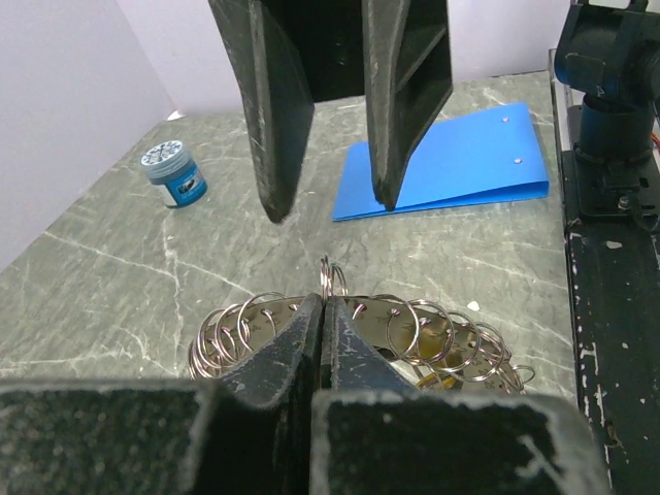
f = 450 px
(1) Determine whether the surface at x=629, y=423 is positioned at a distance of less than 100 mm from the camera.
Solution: no
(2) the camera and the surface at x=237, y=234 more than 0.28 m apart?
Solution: yes
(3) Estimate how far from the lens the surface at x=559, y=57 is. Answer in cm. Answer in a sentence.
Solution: The estimated depth of the surface at x=559, y=57 from the camera is 38.1 cm.
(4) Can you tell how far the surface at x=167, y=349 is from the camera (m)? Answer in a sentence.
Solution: Seen from the camera, the surface at x=167, y=349 lies at a depth of 0.428 m.
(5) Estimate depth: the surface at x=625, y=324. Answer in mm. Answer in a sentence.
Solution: In camera coordinates, the surface at x=625, y=324 has a depth of 312 mm.
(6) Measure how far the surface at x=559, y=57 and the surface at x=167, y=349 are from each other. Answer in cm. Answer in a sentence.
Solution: The segment joining the surface at x=559, y=57 and the surface at x=167, y=349 has a length of 44.6 cm.
